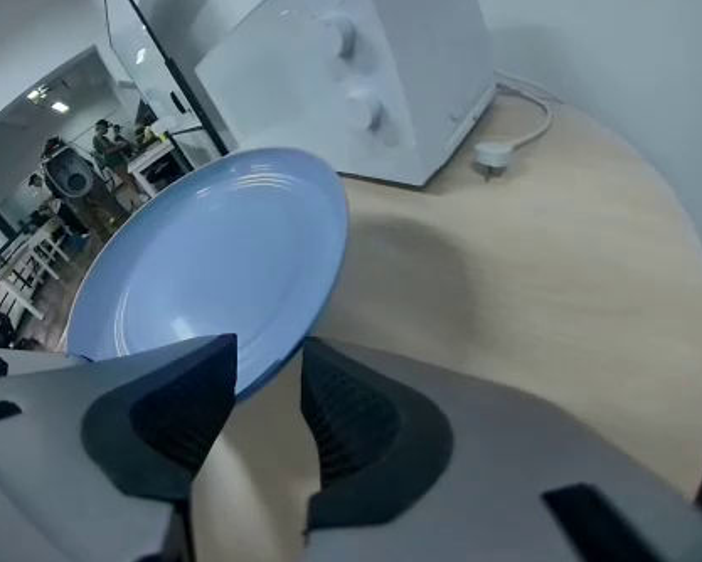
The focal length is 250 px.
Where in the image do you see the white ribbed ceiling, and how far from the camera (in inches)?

Not in view.

Tell me how far into the scene the blue plate at 212,259 sits, measured from the camera. In inches, please.

Approx. 6.2 inches.

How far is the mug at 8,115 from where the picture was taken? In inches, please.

No mug visible.

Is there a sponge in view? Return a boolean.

False

